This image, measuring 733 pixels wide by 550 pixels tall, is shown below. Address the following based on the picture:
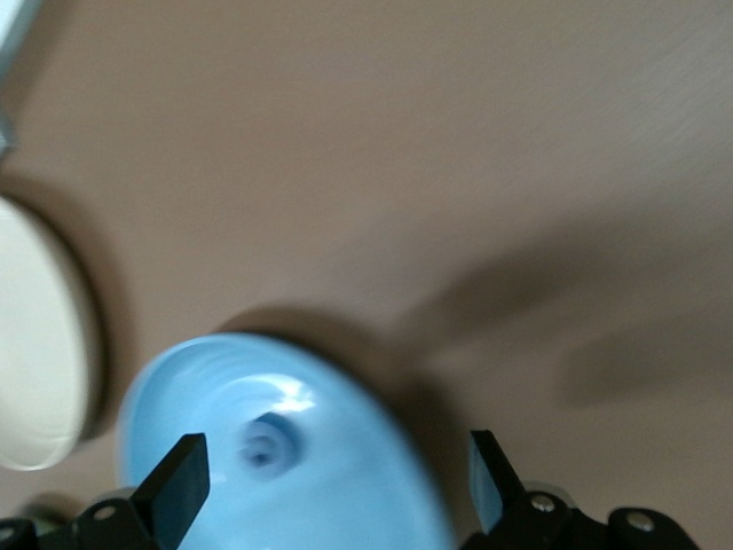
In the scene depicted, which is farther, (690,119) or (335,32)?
(335,32)

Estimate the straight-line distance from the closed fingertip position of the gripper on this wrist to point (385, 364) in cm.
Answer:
4.4

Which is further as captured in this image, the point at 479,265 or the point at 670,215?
the point at 479,265

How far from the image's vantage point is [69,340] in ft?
0.964

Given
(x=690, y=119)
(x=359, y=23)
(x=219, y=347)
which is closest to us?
(x=690, y=119)

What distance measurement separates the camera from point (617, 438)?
0.538 ft

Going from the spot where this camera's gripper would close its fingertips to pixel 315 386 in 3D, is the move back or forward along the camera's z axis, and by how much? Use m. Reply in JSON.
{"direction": "forward", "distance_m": 0.042}

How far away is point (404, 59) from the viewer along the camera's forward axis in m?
0.167

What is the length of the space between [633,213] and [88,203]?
0.280 m

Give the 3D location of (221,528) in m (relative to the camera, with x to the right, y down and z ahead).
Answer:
(-0.086, 0.147, 0.257)

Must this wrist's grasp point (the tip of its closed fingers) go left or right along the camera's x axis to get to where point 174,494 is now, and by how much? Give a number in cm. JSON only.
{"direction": "left", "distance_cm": 4.3}

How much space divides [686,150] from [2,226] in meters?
0.375

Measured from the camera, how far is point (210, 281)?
0.233 metres

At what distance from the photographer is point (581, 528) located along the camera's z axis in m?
0.100

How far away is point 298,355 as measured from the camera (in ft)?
0.660

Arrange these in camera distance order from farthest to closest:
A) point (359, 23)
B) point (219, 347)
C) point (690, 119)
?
point (219, 347) > point (359, 23) > point (690, 119)

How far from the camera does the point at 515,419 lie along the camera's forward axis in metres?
0.179

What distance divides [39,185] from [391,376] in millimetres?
253

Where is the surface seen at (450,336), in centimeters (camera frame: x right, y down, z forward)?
(3.4, 2.4, 18.3)

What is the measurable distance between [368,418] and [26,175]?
0.874 feet

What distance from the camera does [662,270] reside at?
0.482 ft

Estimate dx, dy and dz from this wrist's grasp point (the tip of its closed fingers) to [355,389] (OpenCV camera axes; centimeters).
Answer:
(0.5, -0.9, 3.7)

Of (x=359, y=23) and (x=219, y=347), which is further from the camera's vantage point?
(x=219, y=347)

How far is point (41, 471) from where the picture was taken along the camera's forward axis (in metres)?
0.358

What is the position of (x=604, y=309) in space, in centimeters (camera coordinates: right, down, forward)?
(8.4, 1.2, 15.7)

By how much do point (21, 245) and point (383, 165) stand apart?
10.37 inches

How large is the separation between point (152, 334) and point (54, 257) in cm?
8.3
